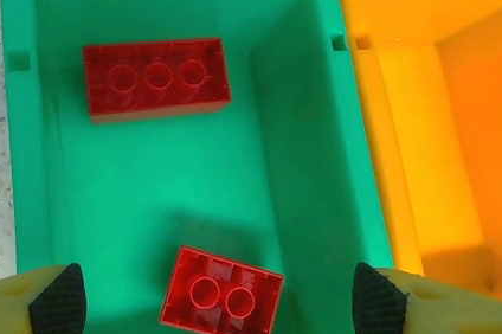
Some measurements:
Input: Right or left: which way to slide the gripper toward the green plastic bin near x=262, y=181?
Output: right
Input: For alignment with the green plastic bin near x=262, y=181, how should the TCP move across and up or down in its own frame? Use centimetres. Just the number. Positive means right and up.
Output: [2.1, -6.0]
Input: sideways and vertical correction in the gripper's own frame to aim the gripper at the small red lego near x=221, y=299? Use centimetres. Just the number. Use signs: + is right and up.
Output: [0.1, -8.3]
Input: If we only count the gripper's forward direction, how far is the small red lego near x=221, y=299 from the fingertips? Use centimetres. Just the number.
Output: 7.2
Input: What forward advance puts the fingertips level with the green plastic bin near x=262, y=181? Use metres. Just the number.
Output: 0.126
